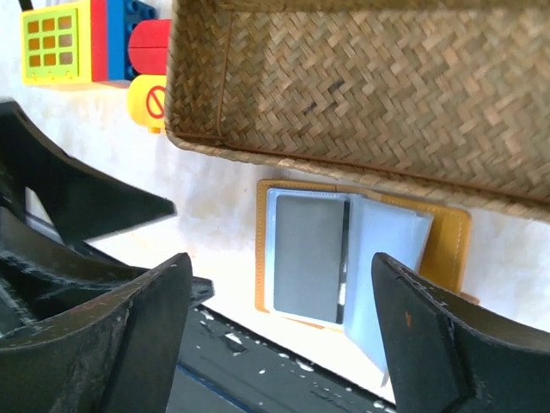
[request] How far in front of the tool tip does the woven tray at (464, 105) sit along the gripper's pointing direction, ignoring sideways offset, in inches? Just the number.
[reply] 4.0
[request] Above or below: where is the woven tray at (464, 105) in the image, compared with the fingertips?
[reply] above
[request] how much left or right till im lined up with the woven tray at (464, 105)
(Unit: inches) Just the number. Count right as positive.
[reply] +4.1
